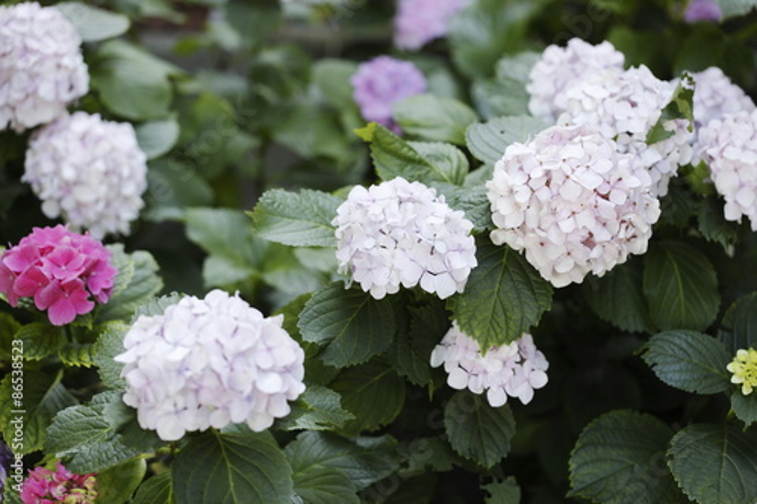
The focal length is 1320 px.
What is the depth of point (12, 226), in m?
1.39
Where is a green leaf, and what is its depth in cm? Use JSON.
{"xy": [344, 456], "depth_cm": 118.3}
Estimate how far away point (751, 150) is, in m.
1.17
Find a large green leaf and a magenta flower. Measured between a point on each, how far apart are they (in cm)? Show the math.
Large green leaf: at (500, 297), depth ~ 110.6 cm
Magenta flower: at (58, 486), depth ~ 108.5 cm
Gap in the image plane ~ 39.7 cm
Depth gap = 110.6 - 108.5 = 2.1 cm
Straight-line distance = sqrt(gap in the image plane**2 + depth gap**2) = sqrt(39.7**2 + 2.1**2) = 39.8 cm
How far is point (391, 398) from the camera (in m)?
1.20
